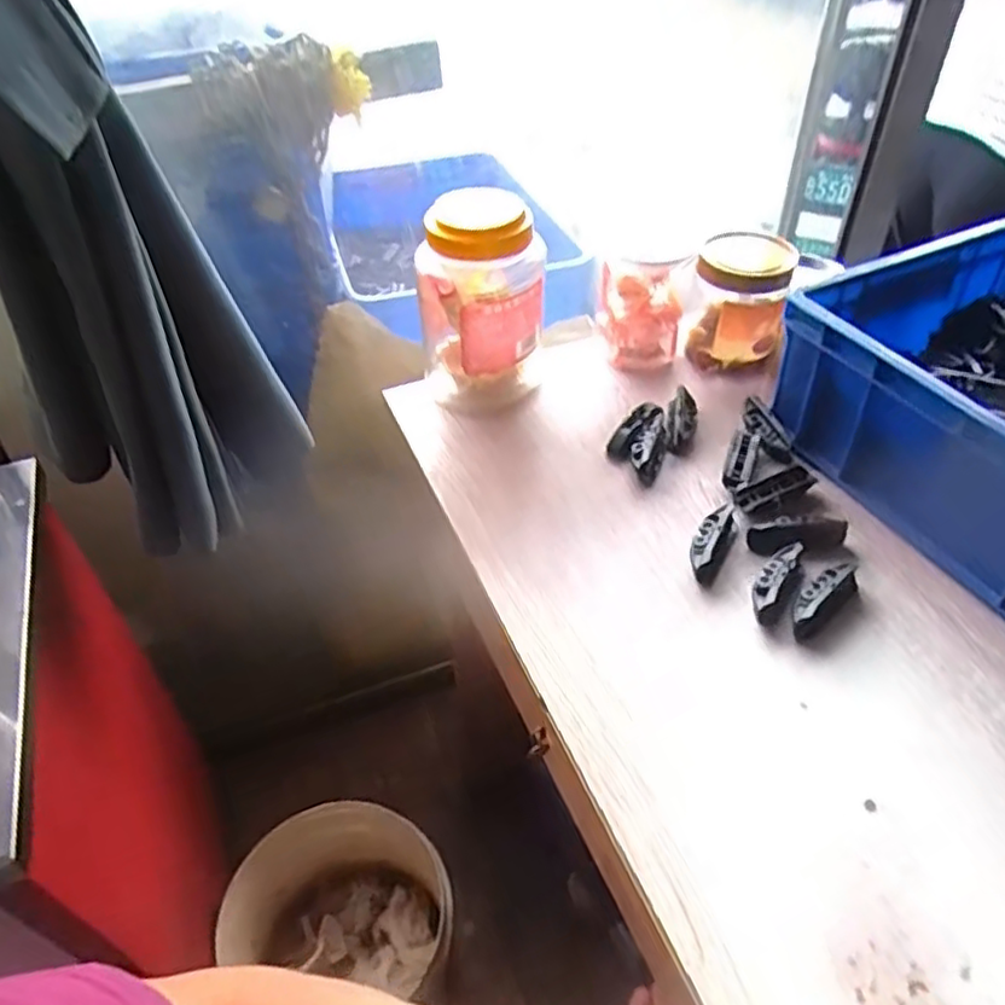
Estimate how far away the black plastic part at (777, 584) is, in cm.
51.6
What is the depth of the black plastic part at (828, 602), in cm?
50.6
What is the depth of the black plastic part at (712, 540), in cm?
54.4
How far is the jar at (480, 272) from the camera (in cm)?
64.6
